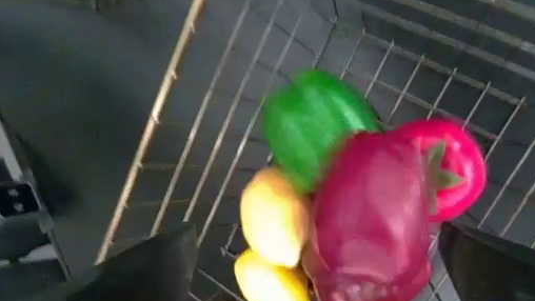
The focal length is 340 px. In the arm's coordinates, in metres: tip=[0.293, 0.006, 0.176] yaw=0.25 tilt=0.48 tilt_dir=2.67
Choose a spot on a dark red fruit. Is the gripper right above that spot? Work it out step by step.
Dark red fruit: at (370, 235)
Going straight down, the gripper lands at: (362, 207)
Gap right in the picture ≈ 0.003 m
Gap up in the picture ≈ -0.015 m
Picture right, in the arm's axes = (cos(yaw), sin(yaw)) = (cos(0.25), sin(0.25)) = (0.969, 0.247)
Picture up, in the arm's axes = (-sin(yaw), cos(yaw)) = (-0.247, 0.969)
Move = gap right × picture right + gap up × picture up = 0.003 × (0.969, 0.247) + (-0.015) × (-0.247, 0.969) = (0.007, -0.014) m
New position = tip + move = (0.293, 0.006) + (0.007, -0.014) = (0.300, -0.008) m
Length of the move = √(0.007² + (-0.014)²) = 0.016 m
Lined up (within 0.02 m)? 0.016 < 0.02, so yes
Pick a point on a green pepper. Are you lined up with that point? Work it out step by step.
Green pepper: at (312, 118)
Going straight down, the gripper lands at: (362, 207)
Gap right in the picture ≈ -0.039 m
Gap up in the picture ≈ 0.050 m
Picture right, in the arm's axes = (cos(yaw), sin(yaw)) = (cos(0.25), sin(0.25)) = (0.969, 0.247)
Picture up, in the arm's axes = (-sin(yaw), cos(yaw)) = (-0.247, 0.969)
Move = gap right × picture right + gap up × picture up = -0.039 × (0.969, 0.247) + 0.050 × (-0.247, 0.969) = (-0.050, 0.039) m
New position = tip + move = (0.293, 0.006) + (-0.050, 0.039) = (0.243, 0.045) m
Length of the move = √((-0.050)² + 0.039²) = 0.063 m
Lined up (within 0.02 m)? 0.063 ≥ 0.02, so no
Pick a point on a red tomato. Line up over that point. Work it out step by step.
Red tomato: at (459, 166)
Going straight down, the gripper lands at: (362, 207)
Gap right in the picture ≈ 0.048 m
Gap up in the picture ≈ 0.020 m
Picture right, in the arm's axes = (cos(yaw), sin(yaw)) = (cos(0.25), sin(0.25)) = (0.969, 0.247)
Picture up, in the arm's axes = (-sin(yaw), cos(yaw)) = (-0.247, 0.969)
Move = gap right × picture right + gap up × picture up = 0.048 × (0.969, 0.247) + 0.020 × (-0.247, 0.969) = (0.042, 0.031) m
New position = tip + move = (0.293, 0.006) + (0.042, 0.031) = (0.335, 0.037) m
Length of the move = √(0.042² + 0.031²) = 0.052 m
Already lined up (within 0.02 m)? 0.052 ≥ 0.02, so no
